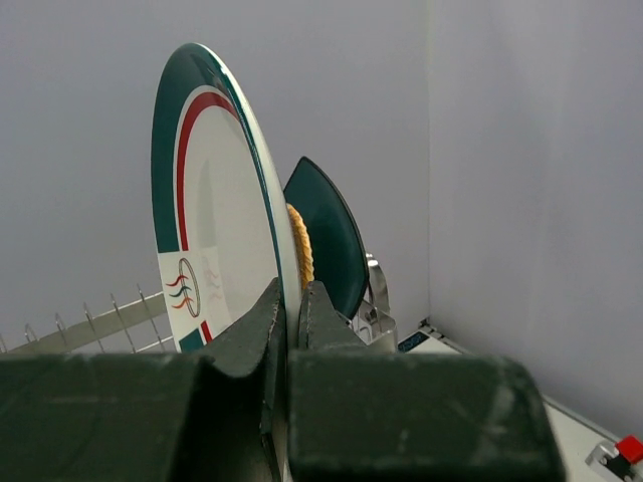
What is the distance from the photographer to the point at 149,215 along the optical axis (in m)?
0.54

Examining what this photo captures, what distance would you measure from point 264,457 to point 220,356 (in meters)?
0.02

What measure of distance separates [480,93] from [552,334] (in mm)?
443

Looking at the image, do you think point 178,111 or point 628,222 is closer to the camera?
point 178,111

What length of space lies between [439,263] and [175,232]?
2.343ft

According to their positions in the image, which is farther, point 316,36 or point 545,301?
point 545,301

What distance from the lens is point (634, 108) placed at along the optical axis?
0.50 metres

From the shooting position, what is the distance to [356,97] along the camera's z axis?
2.194 feet

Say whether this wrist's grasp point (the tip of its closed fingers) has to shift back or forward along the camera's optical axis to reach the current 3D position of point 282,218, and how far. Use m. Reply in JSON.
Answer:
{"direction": "back", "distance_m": 0.026}

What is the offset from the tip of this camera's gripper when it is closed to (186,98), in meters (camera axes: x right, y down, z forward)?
(-0.060, -0.091, 0.051)

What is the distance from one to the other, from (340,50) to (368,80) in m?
0.07

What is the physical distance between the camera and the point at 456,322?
888 millimetres

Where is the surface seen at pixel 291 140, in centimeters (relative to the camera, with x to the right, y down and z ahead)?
(-3.5, -16.7, 62.9)

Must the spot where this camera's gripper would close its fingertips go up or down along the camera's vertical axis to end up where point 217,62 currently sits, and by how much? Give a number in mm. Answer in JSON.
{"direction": "up", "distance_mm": 84}

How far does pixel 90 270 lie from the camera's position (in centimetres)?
51.5

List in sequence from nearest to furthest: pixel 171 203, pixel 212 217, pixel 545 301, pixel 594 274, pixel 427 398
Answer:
pixel 427 398 < pixel 212 217 < pixel 171 203 < pixel 594 274 < pixel 545 301

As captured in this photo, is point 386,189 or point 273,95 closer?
point 273,95

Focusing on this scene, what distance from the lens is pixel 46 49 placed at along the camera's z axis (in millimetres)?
440

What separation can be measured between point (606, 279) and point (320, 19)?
0.59 metres

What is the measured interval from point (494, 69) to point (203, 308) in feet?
2.02

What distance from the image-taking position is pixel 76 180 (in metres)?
0.49

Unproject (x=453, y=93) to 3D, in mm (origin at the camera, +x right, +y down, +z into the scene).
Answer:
(251, -272, 705)

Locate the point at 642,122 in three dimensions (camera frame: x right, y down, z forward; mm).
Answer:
(419, -157, 498)

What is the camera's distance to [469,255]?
0.80 metres

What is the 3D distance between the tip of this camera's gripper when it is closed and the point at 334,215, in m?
0.25

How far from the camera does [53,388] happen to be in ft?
0.11

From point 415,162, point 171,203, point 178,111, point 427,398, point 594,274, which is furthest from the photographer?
point 415,162
